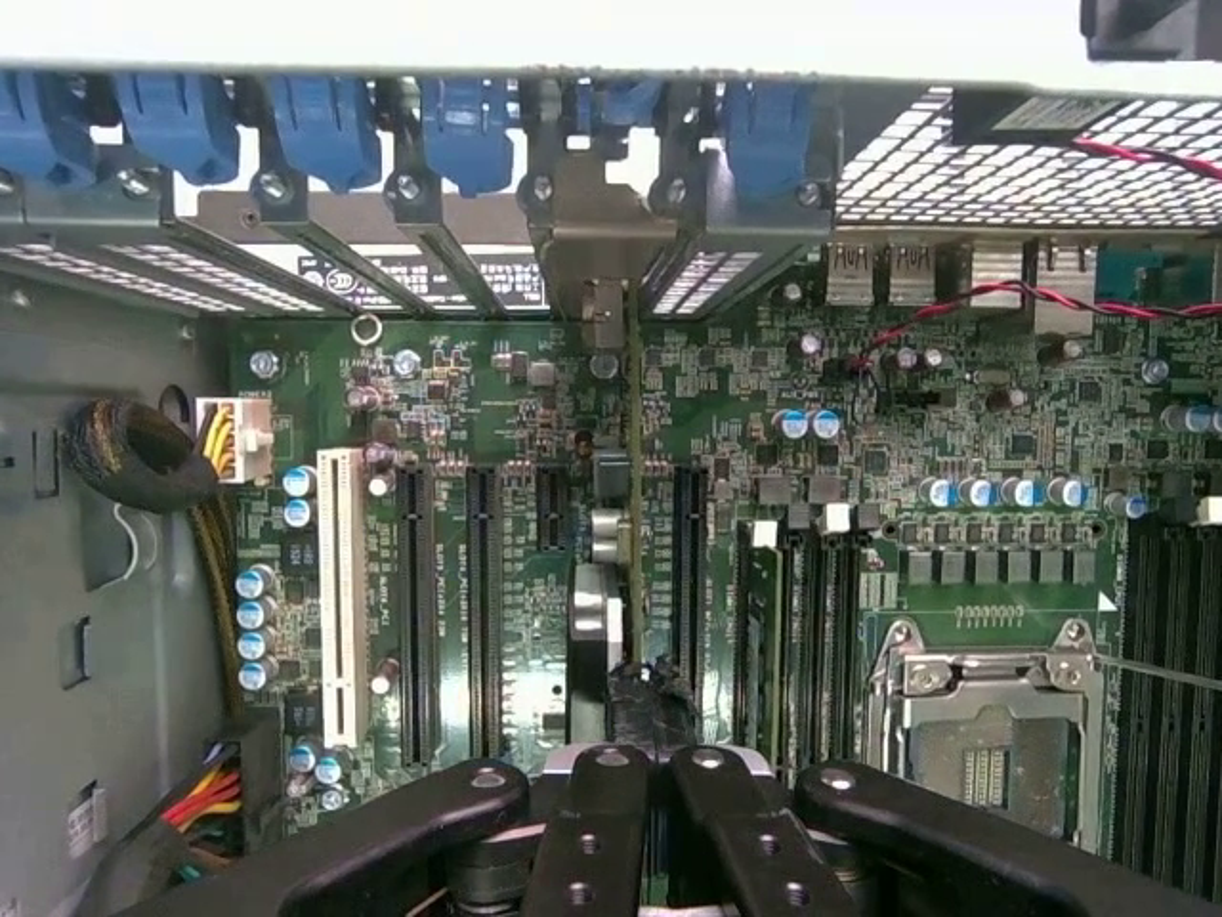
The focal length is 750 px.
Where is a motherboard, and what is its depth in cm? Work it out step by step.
Location: (863, 535)
Opposite edges: (240, 538), (1126, 563)
Span in the image = √((1126 − 240)² + (563 − 538)²) = 886 px
Physical span ≈ 27.3 cm
Distance = focal length × physical span / span in the image = 750 × 27.3 / 886 = 23.1 cm
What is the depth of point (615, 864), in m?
0.079
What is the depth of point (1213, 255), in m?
0.206
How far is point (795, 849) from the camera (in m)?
0.083
